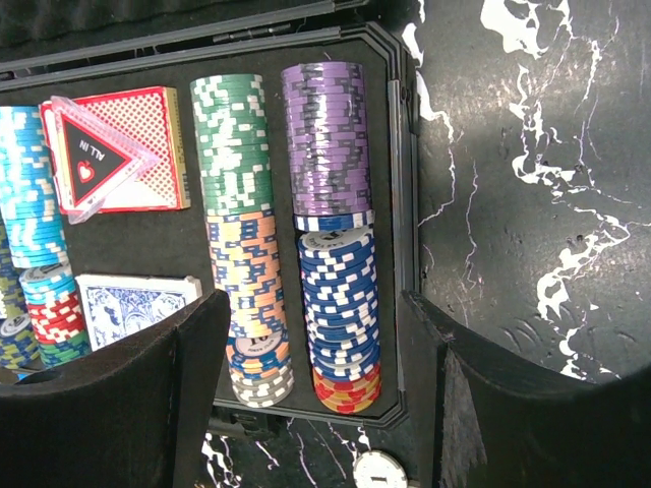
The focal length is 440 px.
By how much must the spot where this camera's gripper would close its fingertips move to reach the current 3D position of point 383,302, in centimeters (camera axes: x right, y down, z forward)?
(3.5, 1.1, 7.7)

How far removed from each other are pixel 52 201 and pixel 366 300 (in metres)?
0.212

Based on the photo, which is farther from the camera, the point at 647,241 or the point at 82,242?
the point at 82,242

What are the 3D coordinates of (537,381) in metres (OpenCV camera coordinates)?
(0.034, 0.022, 0.069)

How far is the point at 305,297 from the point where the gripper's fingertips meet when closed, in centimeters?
8.0

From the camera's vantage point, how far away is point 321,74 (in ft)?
0.633

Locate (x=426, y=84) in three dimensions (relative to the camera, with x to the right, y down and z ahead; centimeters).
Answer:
(5.6, -8.8, 24.2)

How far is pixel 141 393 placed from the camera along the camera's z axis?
0.081 m

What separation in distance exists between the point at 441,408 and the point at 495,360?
15 mm

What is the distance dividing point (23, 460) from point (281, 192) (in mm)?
182

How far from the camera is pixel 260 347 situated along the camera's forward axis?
0.795ft

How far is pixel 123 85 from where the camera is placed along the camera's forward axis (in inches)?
9.69

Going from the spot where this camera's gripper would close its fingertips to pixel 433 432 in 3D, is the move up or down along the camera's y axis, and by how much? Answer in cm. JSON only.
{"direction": "down", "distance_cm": 2.3}

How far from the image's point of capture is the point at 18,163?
10.64 inches

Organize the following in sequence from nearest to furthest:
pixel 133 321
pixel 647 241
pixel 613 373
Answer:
pixel 647 241
pixel 613 373
pixel 133 321

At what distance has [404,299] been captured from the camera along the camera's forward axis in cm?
13.4

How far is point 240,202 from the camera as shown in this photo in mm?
221

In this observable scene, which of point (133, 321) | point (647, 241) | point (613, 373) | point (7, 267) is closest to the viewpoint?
point (647, 241)

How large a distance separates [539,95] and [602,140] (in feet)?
0.128

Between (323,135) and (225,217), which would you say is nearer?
(323,135)

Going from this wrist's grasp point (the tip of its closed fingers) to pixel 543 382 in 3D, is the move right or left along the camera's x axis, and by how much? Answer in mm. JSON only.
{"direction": "right", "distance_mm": 40}

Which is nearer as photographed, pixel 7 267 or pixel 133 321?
pixel 133 321

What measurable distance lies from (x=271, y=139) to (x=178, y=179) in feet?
0.189

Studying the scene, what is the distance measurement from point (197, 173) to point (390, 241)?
11.2 cm

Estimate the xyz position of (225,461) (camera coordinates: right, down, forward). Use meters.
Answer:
(-0.082, 0.178, 0.360)

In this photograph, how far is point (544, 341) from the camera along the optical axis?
0.252 meters

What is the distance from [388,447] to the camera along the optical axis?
11.98 inches
